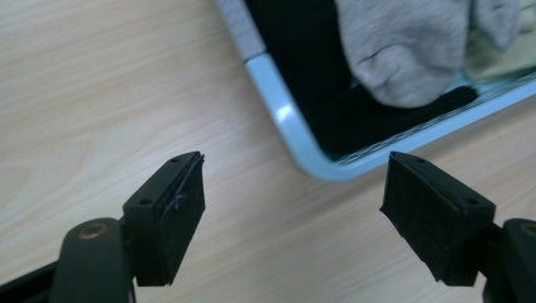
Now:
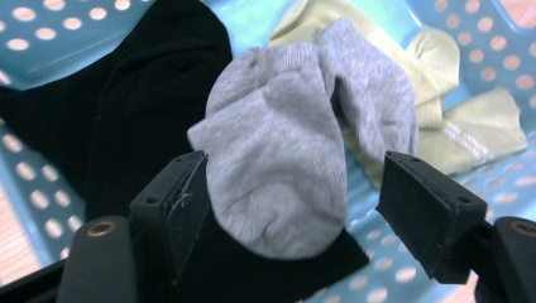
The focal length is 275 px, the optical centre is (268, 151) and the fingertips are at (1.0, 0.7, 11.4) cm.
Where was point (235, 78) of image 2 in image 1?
out of view
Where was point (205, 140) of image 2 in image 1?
[349, 6]
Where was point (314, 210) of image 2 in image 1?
[429, 67]
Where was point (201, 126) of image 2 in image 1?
out of view
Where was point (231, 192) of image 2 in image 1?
[365, 47]
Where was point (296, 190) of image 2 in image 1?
[416, 51]
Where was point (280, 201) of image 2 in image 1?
[404, 54]
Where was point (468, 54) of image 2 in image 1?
out of view
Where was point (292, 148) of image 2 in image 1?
[424, 8]
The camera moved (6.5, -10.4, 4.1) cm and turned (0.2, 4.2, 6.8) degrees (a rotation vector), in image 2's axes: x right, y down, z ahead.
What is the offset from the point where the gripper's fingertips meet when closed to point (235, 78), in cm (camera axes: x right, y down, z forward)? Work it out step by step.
Same point in image 1: out of view, so can't triangulate
Depth by eye ≈ 15.9 cm
Right of the camera = (x - centre x) × depth / focal length = (235 - 268) × 15.9 / 275 = -1.9 cm
Down from the camera = (y - centre y) × depth / focal length = (78 - 151) × 15.9 / 275 = -4.2 cm
From the fingertips = (right, down, depth) - fingertips = (-1.9, -4.2, 15.9) - (1.0, 0.7, 11.4) = (-2.9, -4.9, 4.5) cm
Between the fingers? no
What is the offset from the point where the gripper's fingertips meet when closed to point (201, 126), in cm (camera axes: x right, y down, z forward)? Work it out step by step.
Same point in image 1: out of view, so can't triangulate
Depth by eye ≈ 14.8 cm
Right of the camera = (x - centre x) × depth / focal length = (201 - 268) × 14.8 / 275 = -3.6 cm
Down from the camera = (y - centre y) × depth / focal length = (126 - 151) × 14.8 / 275 = -1.3 cm
From the fingertips = (right, down, depth) - fingertips = (-3.6, -1.3, 14.8) - (1.0, 0.7, 11.4) = (-4.6, -2.0, 3.4) cm
Between the fingers? no
